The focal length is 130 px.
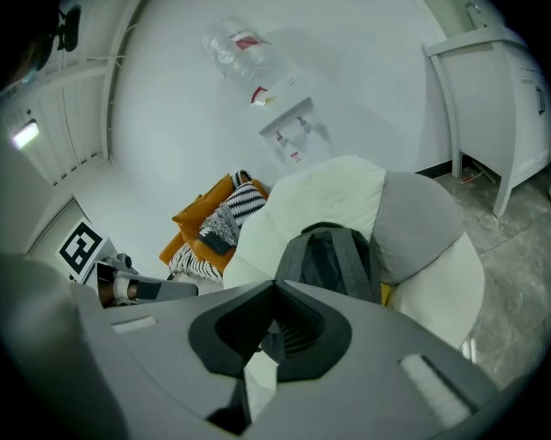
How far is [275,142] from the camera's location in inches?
20.55

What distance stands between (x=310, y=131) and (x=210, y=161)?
3.113 ft

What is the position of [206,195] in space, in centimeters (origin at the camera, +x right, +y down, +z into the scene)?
(-43.0, -14.9, 77.1)

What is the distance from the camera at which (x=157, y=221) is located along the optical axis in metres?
2.051

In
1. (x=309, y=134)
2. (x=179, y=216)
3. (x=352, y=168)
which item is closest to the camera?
(x=352, y=168)

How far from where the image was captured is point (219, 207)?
72.9 cm

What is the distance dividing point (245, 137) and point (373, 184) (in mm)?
858

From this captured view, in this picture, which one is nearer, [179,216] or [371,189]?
[371,189]

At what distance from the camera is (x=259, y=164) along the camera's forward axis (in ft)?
3.142

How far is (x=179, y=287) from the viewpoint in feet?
0.479

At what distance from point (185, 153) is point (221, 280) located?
1189mm

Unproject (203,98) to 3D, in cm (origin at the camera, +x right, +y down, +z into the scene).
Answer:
(-52.4, -87.7, 68.8)

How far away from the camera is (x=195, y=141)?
95.5 centimetres

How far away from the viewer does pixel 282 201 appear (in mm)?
521

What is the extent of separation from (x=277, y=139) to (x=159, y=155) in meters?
1.547

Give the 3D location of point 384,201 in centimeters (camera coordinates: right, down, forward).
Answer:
(31.3, -5.0, 32.0)

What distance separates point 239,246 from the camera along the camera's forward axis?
626 millimetres

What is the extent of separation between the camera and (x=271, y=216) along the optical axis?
57.9 cm

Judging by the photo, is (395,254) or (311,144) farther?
(311,144)

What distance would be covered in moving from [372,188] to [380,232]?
132mm

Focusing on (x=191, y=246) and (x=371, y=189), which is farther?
(x=191, y=246)

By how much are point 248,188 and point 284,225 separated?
0.478 m

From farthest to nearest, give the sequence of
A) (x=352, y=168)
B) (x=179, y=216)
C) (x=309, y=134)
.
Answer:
(x=179, y=216)
(x=309, y=134)
(x=352, y=168)
